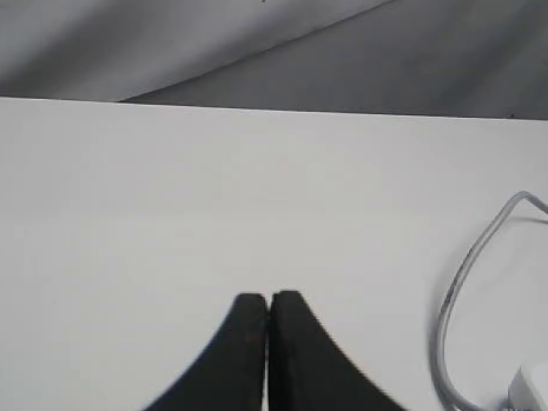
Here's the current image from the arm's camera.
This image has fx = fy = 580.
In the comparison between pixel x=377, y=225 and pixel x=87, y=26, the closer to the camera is pixel x=377, y=225.
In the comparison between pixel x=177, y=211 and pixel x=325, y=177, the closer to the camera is pixel x=177, y=211.
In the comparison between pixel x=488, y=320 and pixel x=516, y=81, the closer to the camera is pixel x=488, y=320.
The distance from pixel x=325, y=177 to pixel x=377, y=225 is 9cm.
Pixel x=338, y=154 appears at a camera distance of 60cm.
